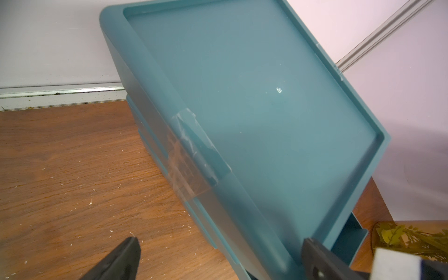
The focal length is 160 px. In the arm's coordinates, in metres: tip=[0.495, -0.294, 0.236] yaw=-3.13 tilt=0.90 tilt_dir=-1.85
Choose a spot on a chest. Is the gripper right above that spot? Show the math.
Chest: at (255, 96)
Where the gripper would land: (183, 221)
Gap right in the image ≈ 0.022 m
Gap up in the image ≈ 0.094 m
Image right, in the arm's axes = (cos(yaw), sin(yaw)) = (cos(-3.13), sin(-3.13)) = (-1.000, -0.012)
Image up, in the arm's axes = (-sin(yaw), cos(yaw)) = (0.012, -1.000)
Move = gap right × image right + gap up × image up = 0.022 × (-1.000, -0.012) + 0.094 × (0.012, -1.000) = (-0.021, -0.094) m
Goal = tip + move = (0.495, -0.294) + (-0.021, -0.094) = (0.474, -0.388) m
Length of the move = √((-0.021)² + (-0.094)²) = 0.096 m
Lined up (within 0.02 m)? 0.096 ≥ 0.02, so no
